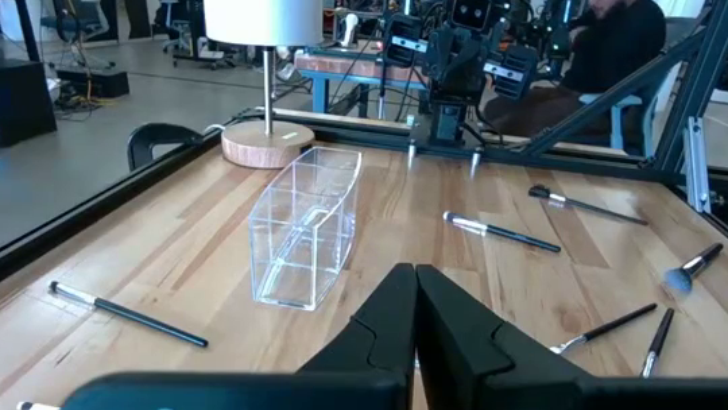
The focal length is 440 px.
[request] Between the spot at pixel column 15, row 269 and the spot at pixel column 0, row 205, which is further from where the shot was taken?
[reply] That would be the spot at pixel column 0, row 205.
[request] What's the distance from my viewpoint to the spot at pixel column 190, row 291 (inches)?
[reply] Roughly 15 inches.
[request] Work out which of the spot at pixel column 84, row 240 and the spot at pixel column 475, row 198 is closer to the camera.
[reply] The spot at pixel column 84, row 240 sits closer.
